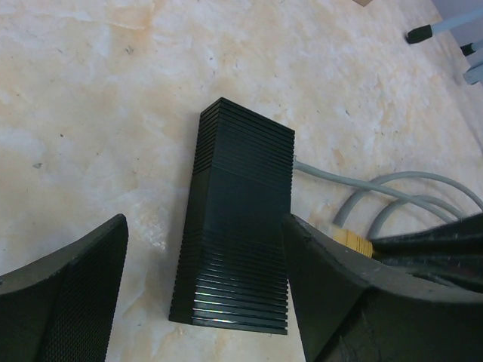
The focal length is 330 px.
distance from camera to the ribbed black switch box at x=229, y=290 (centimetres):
18
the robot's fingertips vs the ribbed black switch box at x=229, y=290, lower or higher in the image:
higher
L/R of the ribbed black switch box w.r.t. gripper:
right
